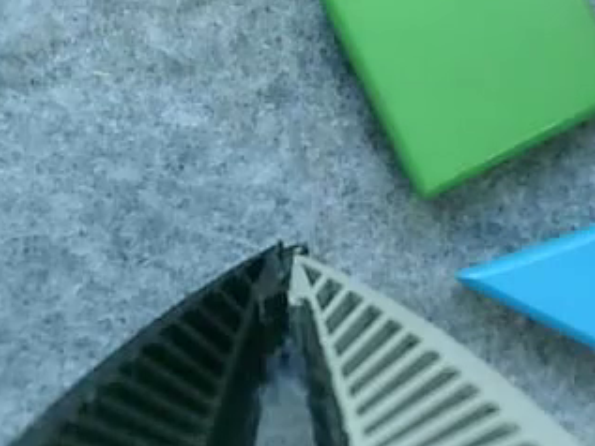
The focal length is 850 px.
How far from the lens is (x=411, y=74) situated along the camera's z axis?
12.3 cm

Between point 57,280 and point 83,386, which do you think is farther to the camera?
point 57,280

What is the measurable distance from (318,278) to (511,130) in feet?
0.12

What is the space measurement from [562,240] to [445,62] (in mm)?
31

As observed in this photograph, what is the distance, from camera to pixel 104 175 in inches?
5.45

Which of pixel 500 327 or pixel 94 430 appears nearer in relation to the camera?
pixel 94 430

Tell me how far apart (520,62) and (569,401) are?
5.3 cm

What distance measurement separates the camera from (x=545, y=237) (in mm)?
132

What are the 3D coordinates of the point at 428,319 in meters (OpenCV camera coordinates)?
(0.021, 0.015, 0.134)

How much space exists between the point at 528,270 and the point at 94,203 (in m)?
0.07

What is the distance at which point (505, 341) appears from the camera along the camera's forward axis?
13.3cm

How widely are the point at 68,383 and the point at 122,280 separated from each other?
0.02 meters

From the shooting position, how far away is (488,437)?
90 mm

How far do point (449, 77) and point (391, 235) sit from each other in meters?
0.03

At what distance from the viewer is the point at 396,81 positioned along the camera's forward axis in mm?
124

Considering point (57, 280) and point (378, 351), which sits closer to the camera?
point (378, 351)

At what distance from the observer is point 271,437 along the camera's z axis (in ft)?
0.45

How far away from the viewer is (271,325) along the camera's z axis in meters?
0.12

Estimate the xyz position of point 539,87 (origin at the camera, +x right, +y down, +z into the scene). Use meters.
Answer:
(0.036, -0.020, 0.122)

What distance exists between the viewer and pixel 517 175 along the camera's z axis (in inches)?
5.21

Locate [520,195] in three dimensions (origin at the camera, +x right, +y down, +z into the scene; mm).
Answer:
(35, -4, 132)
